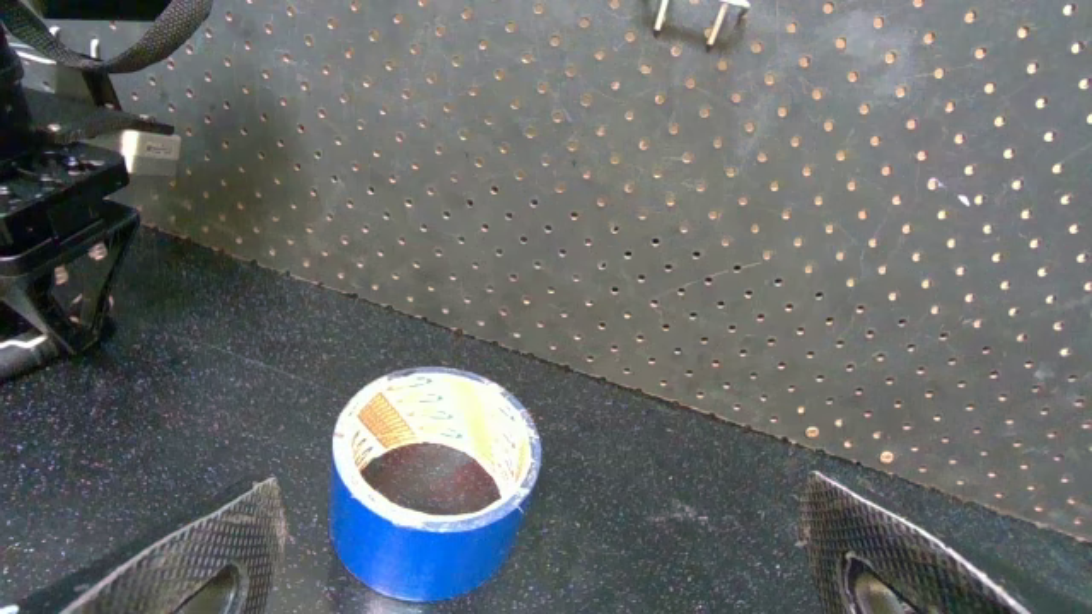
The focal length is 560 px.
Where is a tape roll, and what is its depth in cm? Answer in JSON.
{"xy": [422, 555], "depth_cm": 21.3}
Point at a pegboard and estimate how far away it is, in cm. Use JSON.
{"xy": [756, 222], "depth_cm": 32.0}
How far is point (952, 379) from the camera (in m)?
0.338
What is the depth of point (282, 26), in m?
0.326
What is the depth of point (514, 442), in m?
0.265
